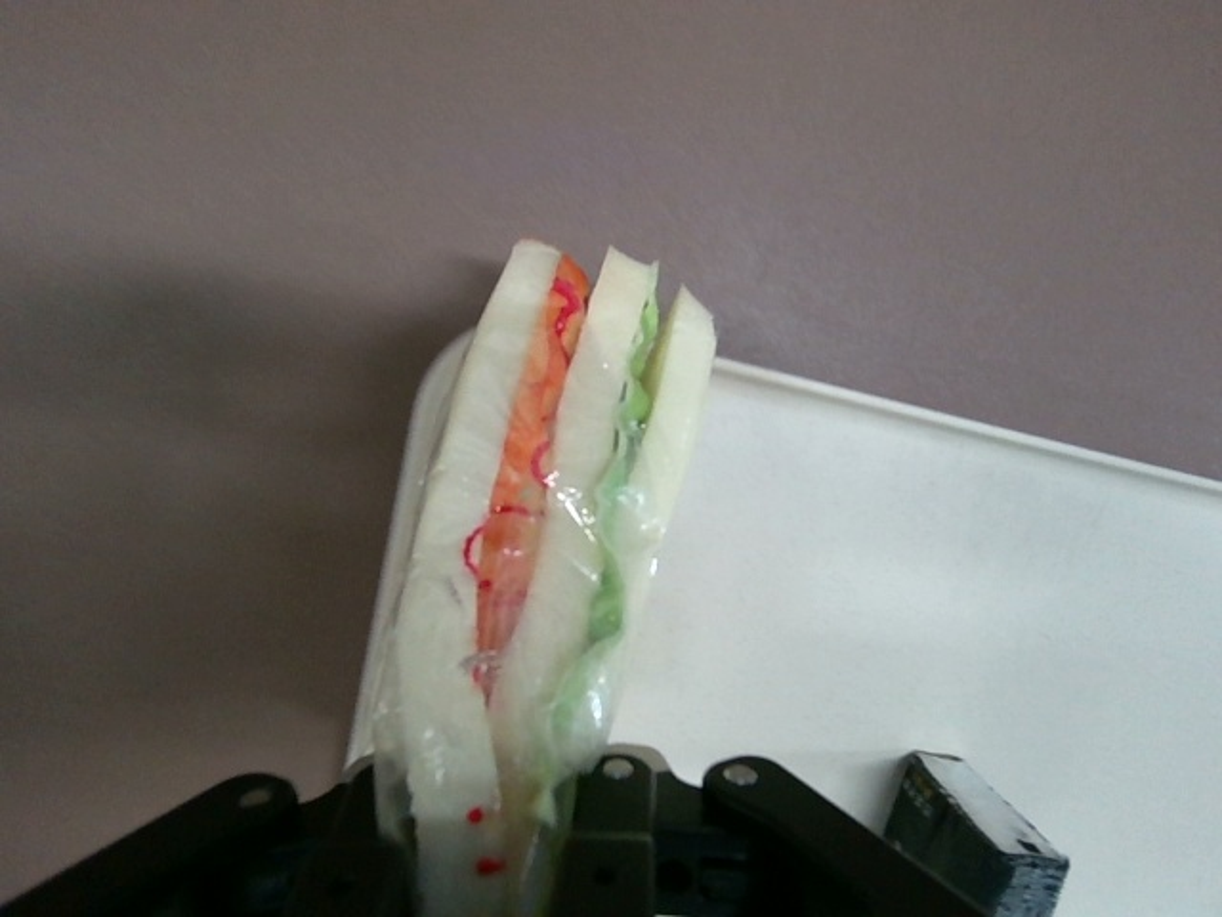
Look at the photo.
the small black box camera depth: 23.9 centimeters
